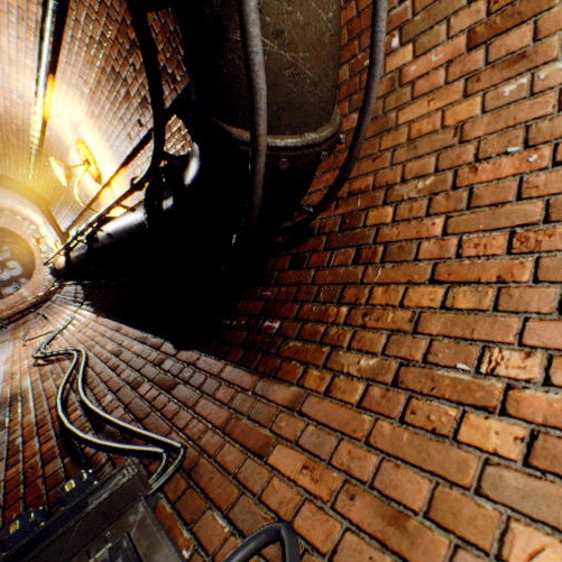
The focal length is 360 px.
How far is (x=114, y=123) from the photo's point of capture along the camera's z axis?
467 centimetres

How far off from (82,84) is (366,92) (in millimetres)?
5131

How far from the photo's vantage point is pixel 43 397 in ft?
10.1

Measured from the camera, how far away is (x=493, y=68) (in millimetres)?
1249

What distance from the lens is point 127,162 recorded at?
5.19 m

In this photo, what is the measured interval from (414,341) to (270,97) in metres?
0.83

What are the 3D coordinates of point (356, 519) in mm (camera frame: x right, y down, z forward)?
(184, 577, 846)

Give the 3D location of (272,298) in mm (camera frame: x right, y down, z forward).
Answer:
(-40, 95, 1883)

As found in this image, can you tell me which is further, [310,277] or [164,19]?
[164,19]

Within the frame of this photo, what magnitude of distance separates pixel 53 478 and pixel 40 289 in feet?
58.3

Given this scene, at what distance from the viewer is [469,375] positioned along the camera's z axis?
0.91 meters

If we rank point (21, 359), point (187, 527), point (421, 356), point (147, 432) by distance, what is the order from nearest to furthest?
1. point (421, 356)
2. point (187, 527)
3. point (147, 432)
4. point (21, 359)

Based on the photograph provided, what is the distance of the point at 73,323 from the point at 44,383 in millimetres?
2262

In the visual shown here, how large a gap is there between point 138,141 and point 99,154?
1.65 metres

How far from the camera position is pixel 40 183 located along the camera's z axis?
10.3 m

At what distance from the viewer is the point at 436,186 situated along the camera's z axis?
133 cm

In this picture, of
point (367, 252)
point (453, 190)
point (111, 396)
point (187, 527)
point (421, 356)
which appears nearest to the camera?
point (421, 356)

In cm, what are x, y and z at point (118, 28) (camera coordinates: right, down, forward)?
(-159, -249, 371)

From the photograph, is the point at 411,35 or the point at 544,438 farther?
the point at 411,35

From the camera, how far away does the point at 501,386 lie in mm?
837

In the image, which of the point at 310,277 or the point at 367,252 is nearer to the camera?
the point at 367,252

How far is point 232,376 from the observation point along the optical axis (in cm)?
168

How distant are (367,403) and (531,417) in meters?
0.44
